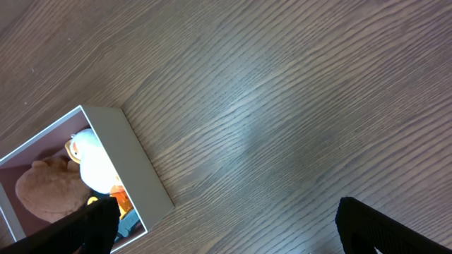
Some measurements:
Operator: Relative to where the hand is now, is the container at <138, 169> left or right? Tell me briefly.
Robot: The answer is left.
Operator: How far away along the pointing direction is the brown plush at <46, 190> from the gripper fingertips (inches)? Tell me briefly.
Robot: 7.3 inches more.
Operator: How far does the TCP still need to travel forward to reach the level of the white duck-ish toy at <95, 169> (inches)? Tell me briefly.
Robot: 7.7 inches in the pointing direction.
Operator: Which direction and how far sideways to align the fingertips with the white duck-ish toy at <95, 169> (inches)? Tell me briefly.
Robot: It's 7.2 inches left.
Operator: The brown plush at <46, 190> is on the left or the right of the end effector? Tell me briefly.
Robot: The answer is left.
